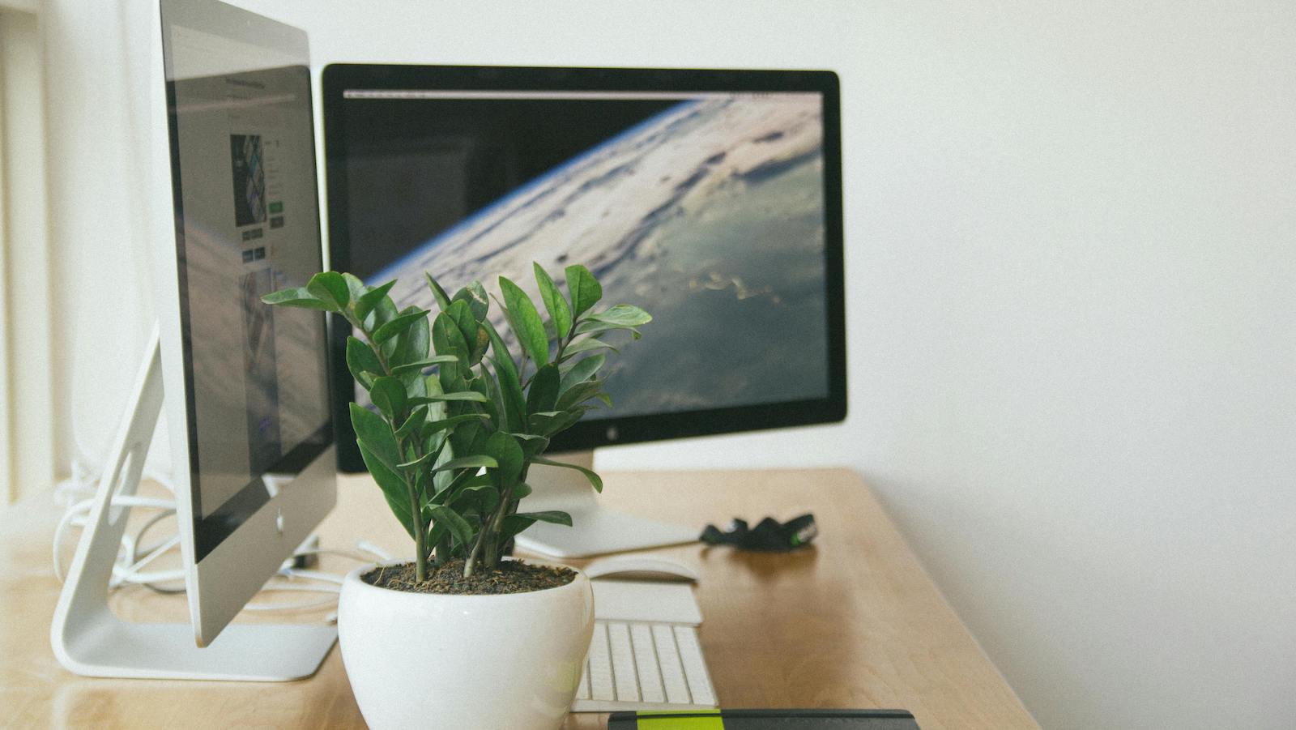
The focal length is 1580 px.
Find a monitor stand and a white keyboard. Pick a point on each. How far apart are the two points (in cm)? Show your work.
Monitor stand: at (159, 643), depth: about 131.0 cm
White keyboard: at (645, 669), depth: about 127.9 cm
Difference across the image: about 40.2 cm
Depth difference = 131.0 - 127.9 = 3.1 cm
Total distance = sqrt(difference across the image^2 + depth difference^2) = sqrt(40.2^2 + 3.1^2) = 40.3 cm
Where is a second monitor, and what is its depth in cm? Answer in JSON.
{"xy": [619, 213], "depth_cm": 154.7}
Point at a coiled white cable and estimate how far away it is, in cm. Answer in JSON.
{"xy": [151, 552], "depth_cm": 154.8}
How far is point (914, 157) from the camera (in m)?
2.02
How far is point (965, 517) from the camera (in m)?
2.08
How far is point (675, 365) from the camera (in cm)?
158.6
